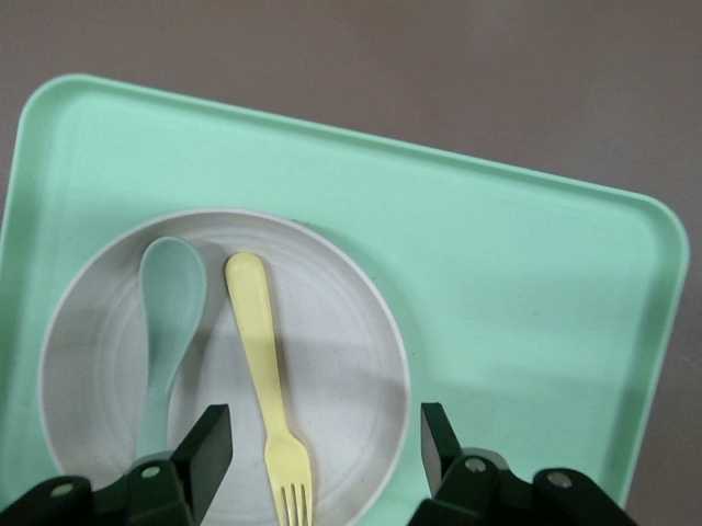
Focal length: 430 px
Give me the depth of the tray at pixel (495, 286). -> About 0.245m
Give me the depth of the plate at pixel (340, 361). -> About 0.247m
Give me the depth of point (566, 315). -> About 0.245m
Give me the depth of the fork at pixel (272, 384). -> About 0.240m
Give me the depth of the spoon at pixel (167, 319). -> About 0.231m
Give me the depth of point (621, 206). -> About 0.242m
